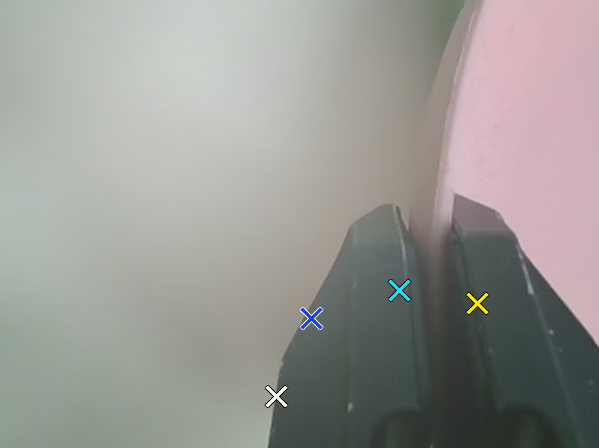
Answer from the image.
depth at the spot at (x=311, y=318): 7.1 centimeters
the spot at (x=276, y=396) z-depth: 6.5 centimeters
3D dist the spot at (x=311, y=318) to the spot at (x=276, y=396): 1.0 centimeters
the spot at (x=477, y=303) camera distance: 6.9 centimeters
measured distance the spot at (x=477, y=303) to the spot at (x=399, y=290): 0.9 centimeters
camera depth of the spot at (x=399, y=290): 7.0 centimeters
